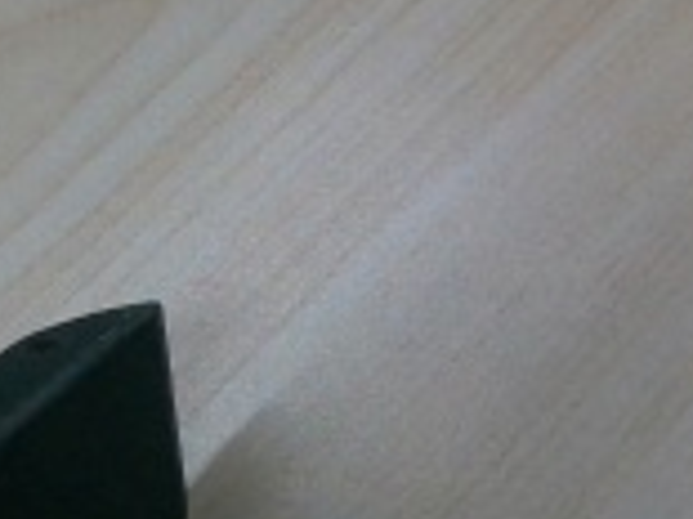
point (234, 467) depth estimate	4.1 inches
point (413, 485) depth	3.9 inches
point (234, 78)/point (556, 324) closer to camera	point (556, 324)
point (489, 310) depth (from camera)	4.2 inches
